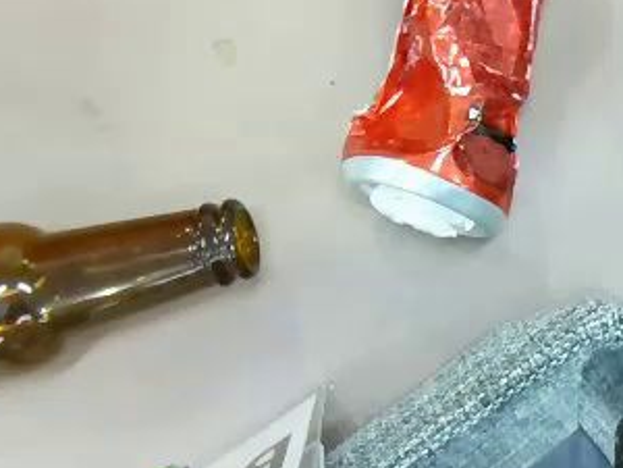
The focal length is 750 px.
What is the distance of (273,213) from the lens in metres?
0.266

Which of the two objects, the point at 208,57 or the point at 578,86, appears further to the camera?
the point at 208,57

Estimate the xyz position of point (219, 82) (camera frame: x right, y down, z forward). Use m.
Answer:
(-0.035, -0.057, 0.278)

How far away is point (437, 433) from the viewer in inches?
6.53

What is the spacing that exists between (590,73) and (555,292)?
0.077m

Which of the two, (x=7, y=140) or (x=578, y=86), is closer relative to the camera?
(x=578, y=86)

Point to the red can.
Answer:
(457, 28)

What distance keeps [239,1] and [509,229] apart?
13.4 cm

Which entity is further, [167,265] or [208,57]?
[208,57]

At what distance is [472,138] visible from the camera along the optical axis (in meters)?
0.208

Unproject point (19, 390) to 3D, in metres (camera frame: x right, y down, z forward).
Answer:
(-0.117, 0.061, 0.282)

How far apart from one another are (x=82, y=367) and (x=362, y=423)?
0.360 ft

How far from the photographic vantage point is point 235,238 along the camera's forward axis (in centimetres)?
23.1

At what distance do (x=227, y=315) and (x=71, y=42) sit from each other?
0.437 feet

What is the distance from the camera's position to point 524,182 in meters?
0.246

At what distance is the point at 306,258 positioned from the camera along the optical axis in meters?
0.260

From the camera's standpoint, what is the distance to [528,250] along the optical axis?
242 mm

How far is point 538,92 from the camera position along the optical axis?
0.816 feet
